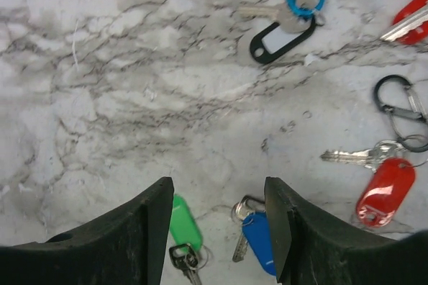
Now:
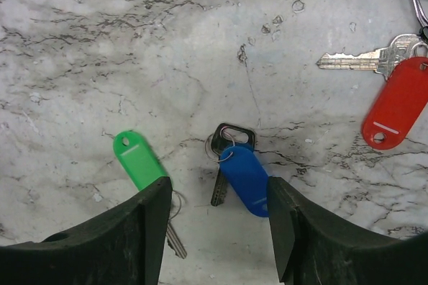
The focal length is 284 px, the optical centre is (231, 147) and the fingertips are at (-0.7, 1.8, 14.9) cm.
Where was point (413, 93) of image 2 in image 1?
[395, 185]
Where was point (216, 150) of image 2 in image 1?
[240, 216]
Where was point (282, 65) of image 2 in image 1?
[294, 156]
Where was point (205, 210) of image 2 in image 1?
[227, 265]
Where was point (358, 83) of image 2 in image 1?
[352, 174]
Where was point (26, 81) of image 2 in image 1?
[104, 151]
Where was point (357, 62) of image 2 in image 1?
[351, 158]
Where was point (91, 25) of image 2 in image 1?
[157, 116]
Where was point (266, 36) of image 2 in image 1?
[283, 134]
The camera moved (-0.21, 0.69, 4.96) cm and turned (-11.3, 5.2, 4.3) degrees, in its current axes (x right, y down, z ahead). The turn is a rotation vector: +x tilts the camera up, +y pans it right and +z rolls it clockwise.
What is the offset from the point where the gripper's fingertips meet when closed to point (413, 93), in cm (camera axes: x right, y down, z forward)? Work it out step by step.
Match in image 1: (395, 185)
Lens distortion: small
Without the rotation = (395, 185) rotated by (11.3, -5.2, -4.3) degrees = (362, 117)
Parallax in x = 362 − 413 = -51 px
Pixels from centre = 362 − 231 = 131 px
Depth = (focal length × move right − pixels from centre × move ahead) / parallax = (284 × (-0.21) − 131 × 4.96) / (-51) = (-59.64 − 649.76) / (-51) = -709.4 / (-51) = 13.9 cm
Right of the camera = (x − centre x) × depth / focal length = (413 − 231) × 13.9 / 284 = 8.9 cm
Down from the camera = (y − centre y) × depth / focal length = (93 − 147) × 13.9 / 284 = -2.6 cm
Offset = (right, down, depth) − fingertips = (8.9, -2.6, 13.9) − (-0.7, 1.8, 14.9) = (9.6, -4.4, -1.0) cm
Between the fingers? no
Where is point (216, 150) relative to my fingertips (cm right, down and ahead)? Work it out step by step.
Match in image 1: (240, 216)
Lens distortion: small
Without the rotation = (240, 216) rotated by (11.3, -5.2, -4.3) degrees = (217, 159)
Parallax in y = 159 − 150 = 9 px, too small to triangulate
Estimated depth ≈ 16.6 cm
Right of the camera = (x − centre x) × depth / focal length = (216 − 231) × 16.6 / 284 = -0.9 cm
Down from the camera = (y − centre y) × depth / focal length = (150 − 147) × 16.6 / 284 = 0.2 cm
Offset = (right, down, depth) − fingertips = (-0.9, 0.2, 16.6) − (-0.7, 1.8, 14.9) = (-0.2, -1.6, 1.7) cm
Between the fingers? no
